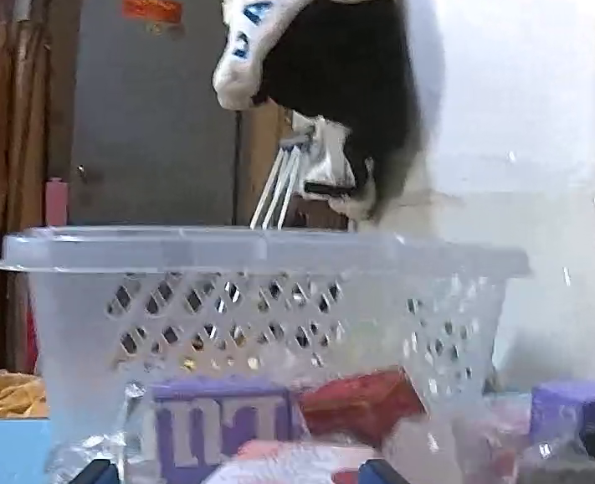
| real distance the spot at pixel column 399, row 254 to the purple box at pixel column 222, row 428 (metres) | 0.12 |
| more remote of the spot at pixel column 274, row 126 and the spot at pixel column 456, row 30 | spot at pixel column 274, row 126 |
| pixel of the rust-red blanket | Not in this picture. |
